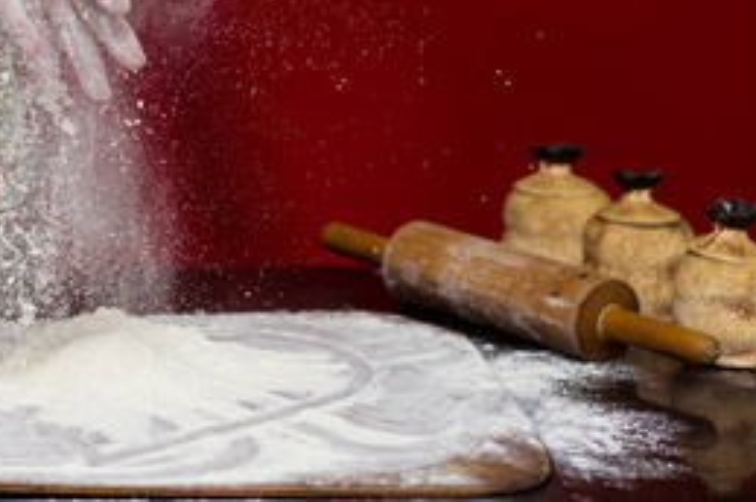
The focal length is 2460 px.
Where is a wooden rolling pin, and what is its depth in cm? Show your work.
Position in the image: (518, 293)
Endpoints: (322, 234), (719, 354)
Apparent span = √((719 − 322)² + (354 − 234)²) = 415 px
Actual span ≈ 37.0 cm
Depth = focal length × actual span ÷ apparent span = 2460 × 37.0 ÷ 415 = 219.3 cm
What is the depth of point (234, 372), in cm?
204.6
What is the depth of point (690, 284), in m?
2.123
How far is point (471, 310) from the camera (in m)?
2.237
